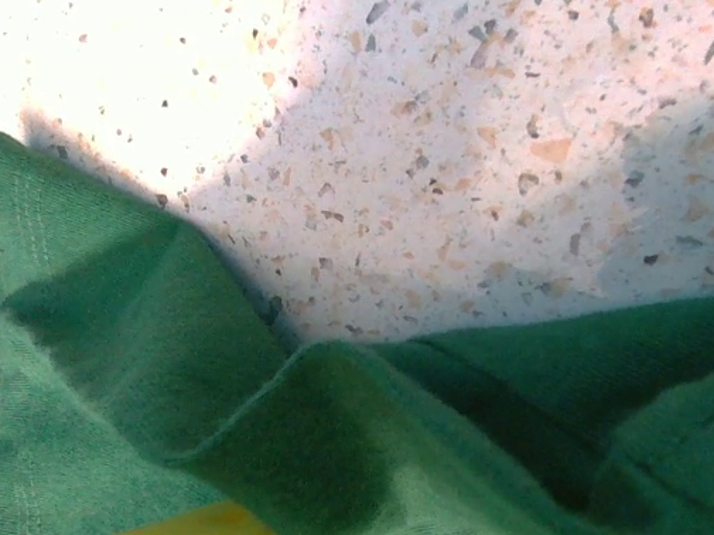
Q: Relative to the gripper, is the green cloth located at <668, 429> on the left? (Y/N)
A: N
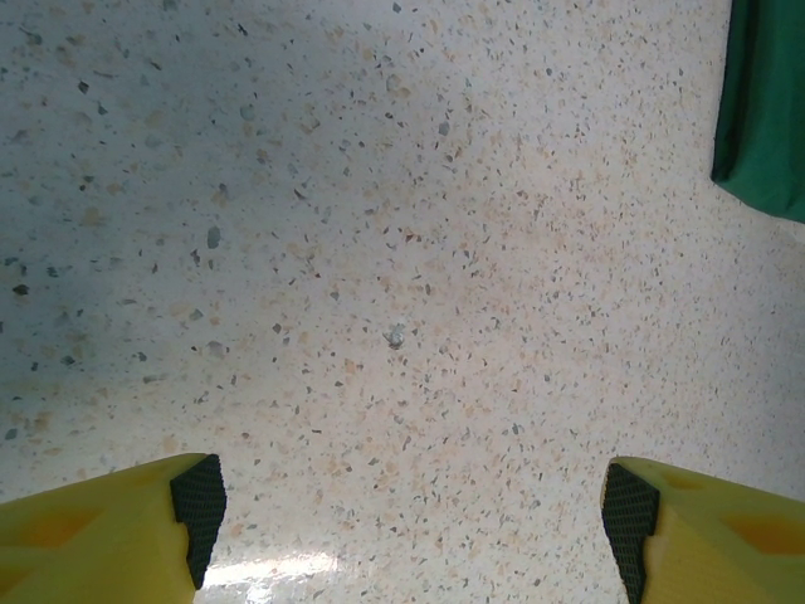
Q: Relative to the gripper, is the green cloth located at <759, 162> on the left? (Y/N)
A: N
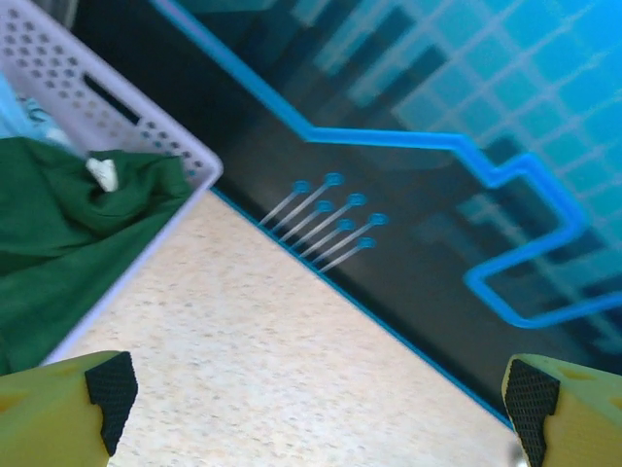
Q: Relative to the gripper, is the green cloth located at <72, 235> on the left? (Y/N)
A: Y
